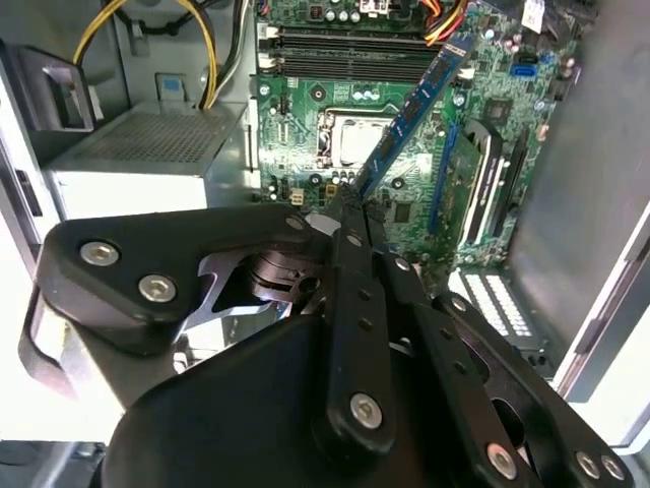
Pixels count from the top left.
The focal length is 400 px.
The point at (x=603, y=348) appears at a camera distance of 25.6 cm.
In this image, the depth of the point at (x=209, y=169) is roughly 21.9 cm.
Looking through the camera, the point at (x=301, y=53) is about 30.1 cm away.
